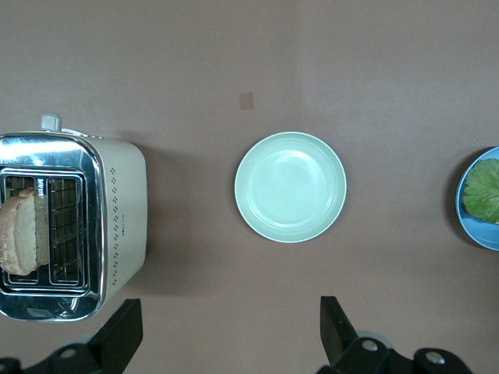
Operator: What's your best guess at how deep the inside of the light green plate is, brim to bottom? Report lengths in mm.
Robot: Approximately 14 millimeters
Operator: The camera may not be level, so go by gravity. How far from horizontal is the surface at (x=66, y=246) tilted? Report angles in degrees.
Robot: Approximately 64 deg
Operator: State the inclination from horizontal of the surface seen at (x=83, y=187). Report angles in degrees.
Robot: Approximately 6 deg
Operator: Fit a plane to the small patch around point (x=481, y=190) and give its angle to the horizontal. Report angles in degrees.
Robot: Approximately 24 deg
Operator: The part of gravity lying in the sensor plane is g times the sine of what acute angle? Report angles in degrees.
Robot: Approximately 6 deg
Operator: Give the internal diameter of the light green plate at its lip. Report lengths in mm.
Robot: Approximately 185 millimeters
